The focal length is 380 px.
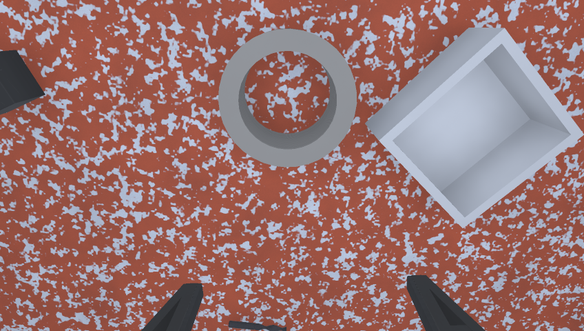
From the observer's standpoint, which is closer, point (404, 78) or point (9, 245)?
point (404, 78)

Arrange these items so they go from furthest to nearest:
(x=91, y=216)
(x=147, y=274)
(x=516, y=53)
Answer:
(x=147, y=274), (x=91, y=216), (x=516, y=53)

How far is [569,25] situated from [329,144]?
9.04 inches

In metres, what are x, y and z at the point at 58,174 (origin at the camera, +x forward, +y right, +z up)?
(0.360, -0.222, -0.009)

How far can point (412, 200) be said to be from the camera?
375mm

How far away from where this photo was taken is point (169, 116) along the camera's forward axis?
342mm

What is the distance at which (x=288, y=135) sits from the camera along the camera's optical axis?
343 millimetres

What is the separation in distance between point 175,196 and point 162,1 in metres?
0.175

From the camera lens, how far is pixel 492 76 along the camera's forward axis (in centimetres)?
33.2

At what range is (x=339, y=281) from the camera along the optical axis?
407 millimetres

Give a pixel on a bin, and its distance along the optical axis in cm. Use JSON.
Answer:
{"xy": [474, 123], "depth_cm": 34.6}

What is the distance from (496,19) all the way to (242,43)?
0.216m

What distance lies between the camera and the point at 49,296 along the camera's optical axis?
1.338ft

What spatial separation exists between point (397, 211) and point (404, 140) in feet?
0.246

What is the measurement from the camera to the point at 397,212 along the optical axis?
38.0cm

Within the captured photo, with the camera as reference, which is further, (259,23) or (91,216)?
(91,216)

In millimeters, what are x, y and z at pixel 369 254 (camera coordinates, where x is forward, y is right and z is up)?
(397, 81, -94)

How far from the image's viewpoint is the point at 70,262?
0.394 m
